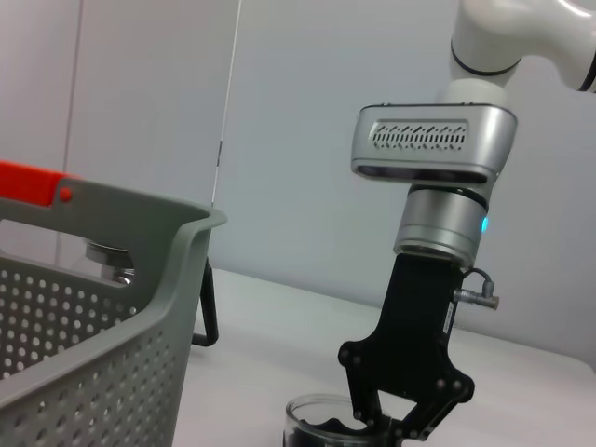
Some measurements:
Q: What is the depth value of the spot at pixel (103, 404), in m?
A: 0.231
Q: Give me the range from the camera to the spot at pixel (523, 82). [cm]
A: 78.7
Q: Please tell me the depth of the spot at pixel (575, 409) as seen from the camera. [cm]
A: 61.8
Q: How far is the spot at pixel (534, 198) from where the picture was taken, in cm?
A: 79.8
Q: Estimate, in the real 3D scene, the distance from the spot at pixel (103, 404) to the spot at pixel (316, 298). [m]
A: 0.637
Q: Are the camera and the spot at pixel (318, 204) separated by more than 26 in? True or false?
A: True.
